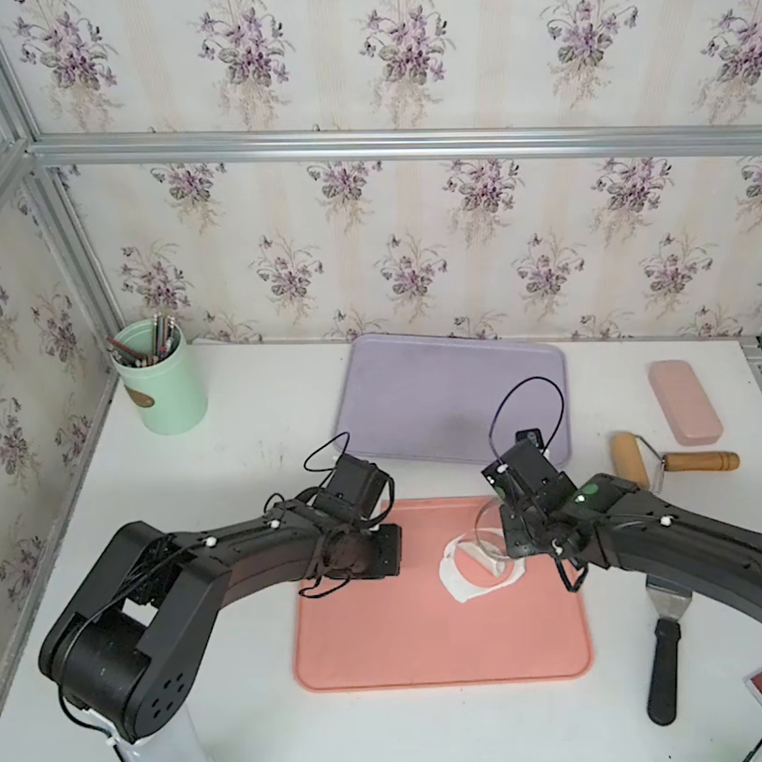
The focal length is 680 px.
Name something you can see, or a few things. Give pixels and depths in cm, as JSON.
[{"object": "wooden dough roller", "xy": [673, 459], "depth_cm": 104.0}, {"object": "pink rectangular case", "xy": [691, 414], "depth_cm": 110.8}]
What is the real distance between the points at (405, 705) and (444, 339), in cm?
64.1
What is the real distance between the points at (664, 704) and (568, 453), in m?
0.379
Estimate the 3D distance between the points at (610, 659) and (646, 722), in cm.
7.9
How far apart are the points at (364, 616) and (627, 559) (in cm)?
42.1
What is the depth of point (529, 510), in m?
0.709
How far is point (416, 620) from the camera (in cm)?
90.6
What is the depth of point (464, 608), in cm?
91.6
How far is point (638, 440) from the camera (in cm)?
107.1
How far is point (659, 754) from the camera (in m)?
0.805
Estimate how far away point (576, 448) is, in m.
1.074
